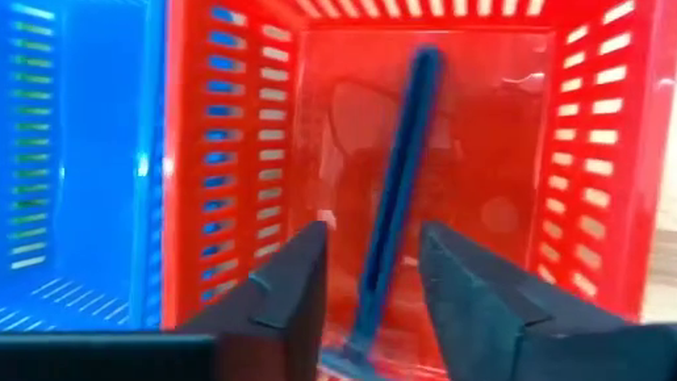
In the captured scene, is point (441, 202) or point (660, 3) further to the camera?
point (441, 202)

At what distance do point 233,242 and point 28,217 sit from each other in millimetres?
116

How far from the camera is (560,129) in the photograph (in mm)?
124

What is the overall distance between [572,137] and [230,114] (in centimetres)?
9.9

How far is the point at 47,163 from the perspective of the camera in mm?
194

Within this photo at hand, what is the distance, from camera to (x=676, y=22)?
77 millimetres

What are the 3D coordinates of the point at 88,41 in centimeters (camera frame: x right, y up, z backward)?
(-11.1, 6.6, -18.7)

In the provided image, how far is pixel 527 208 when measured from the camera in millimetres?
137

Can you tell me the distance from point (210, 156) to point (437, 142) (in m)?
0.073

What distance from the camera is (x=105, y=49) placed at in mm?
185

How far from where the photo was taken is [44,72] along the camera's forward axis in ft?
0.611

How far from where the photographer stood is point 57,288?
0.643 ft

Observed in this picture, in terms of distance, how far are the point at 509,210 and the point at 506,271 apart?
0.067 m

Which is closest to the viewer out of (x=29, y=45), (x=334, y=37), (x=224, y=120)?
(x=224, y=120)

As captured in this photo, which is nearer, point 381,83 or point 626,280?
point 626,280

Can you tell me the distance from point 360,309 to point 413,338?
0.070 ft

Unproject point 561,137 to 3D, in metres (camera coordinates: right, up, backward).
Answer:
(0.065, 0.016, -0.123)

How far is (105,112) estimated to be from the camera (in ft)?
0.622

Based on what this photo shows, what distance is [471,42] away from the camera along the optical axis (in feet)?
0.445

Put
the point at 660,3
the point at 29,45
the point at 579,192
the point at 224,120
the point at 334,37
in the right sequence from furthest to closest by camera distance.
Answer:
1. the point at 29,45
2. the point at 334,37
3. the point at 224,120
4. the point at 579,192
5. the point at 660,3

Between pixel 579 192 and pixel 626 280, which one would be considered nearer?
pixel 626 280

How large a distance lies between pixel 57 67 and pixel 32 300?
10.3cm

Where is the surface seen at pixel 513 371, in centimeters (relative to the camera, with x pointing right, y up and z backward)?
(2.8, -2.9, -6.9)
